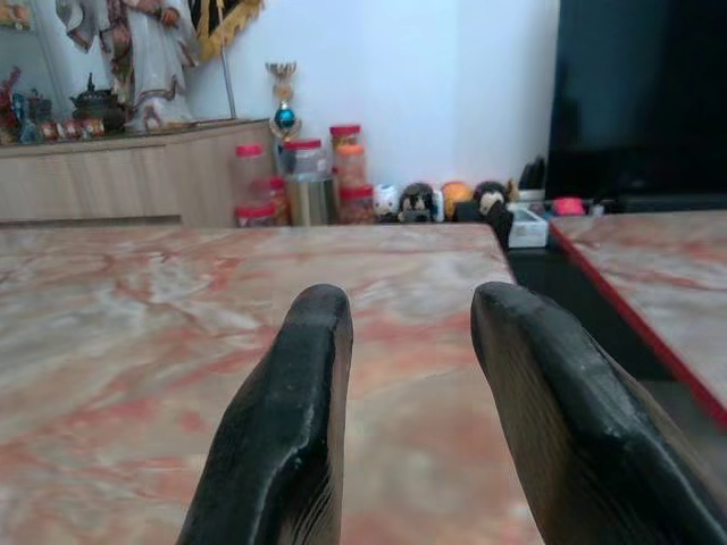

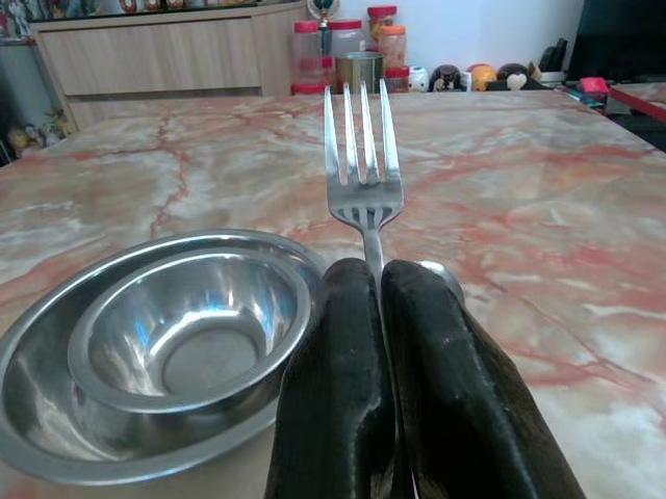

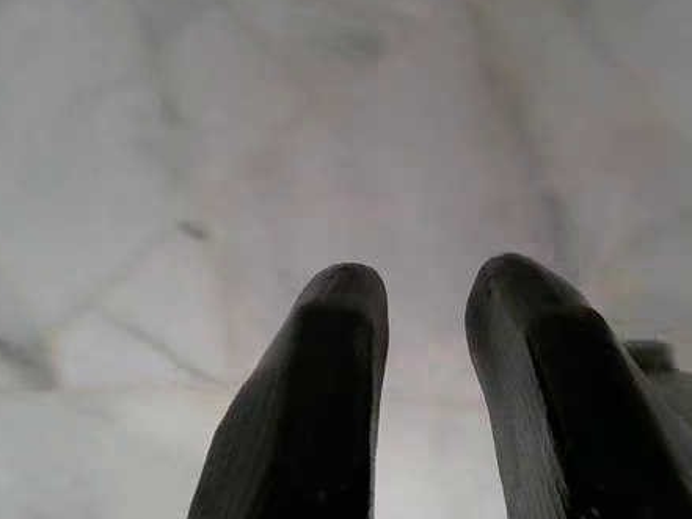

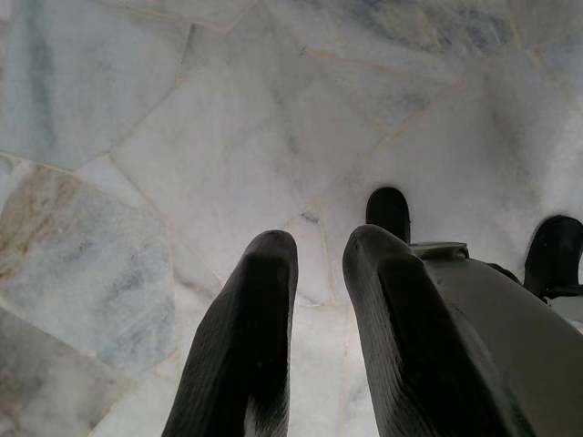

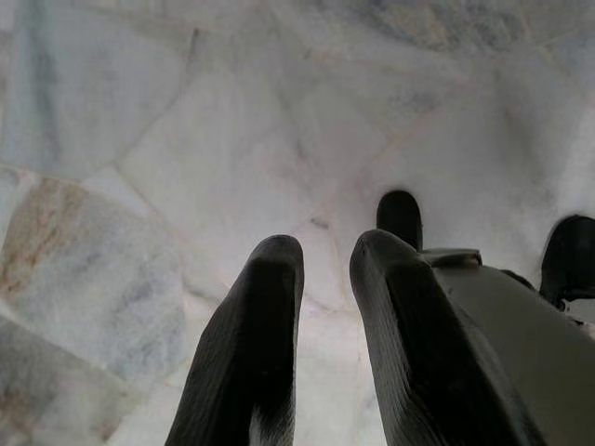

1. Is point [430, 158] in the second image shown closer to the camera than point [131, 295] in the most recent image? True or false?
true
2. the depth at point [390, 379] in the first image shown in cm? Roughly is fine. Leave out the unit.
36
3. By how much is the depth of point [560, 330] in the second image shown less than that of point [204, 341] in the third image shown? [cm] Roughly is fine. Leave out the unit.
43
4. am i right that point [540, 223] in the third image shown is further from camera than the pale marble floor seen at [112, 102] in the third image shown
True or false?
false
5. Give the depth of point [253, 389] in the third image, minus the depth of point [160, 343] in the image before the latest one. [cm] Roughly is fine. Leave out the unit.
-67
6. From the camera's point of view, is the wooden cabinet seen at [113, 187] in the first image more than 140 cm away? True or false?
false
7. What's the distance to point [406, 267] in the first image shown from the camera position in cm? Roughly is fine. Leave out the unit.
60
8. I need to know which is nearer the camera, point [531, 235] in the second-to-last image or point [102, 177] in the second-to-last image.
point [531, 235] in the second-to-last image
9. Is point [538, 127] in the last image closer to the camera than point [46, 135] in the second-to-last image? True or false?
true
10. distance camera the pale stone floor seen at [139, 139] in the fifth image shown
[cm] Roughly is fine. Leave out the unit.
71
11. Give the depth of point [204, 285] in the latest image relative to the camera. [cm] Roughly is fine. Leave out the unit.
72
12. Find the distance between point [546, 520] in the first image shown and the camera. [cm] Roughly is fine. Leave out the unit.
7
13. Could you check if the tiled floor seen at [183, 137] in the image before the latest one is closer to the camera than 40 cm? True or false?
false
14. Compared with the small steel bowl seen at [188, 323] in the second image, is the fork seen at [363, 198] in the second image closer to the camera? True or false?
true
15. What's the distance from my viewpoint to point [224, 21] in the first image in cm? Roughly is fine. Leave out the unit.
132
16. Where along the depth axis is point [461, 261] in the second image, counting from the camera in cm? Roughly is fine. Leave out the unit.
33
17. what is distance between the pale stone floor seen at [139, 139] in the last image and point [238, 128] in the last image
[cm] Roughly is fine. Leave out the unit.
19
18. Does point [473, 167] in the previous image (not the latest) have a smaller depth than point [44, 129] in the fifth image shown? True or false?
true
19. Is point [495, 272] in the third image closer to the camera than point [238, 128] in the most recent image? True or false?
true
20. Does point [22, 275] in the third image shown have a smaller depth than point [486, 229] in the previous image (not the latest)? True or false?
false
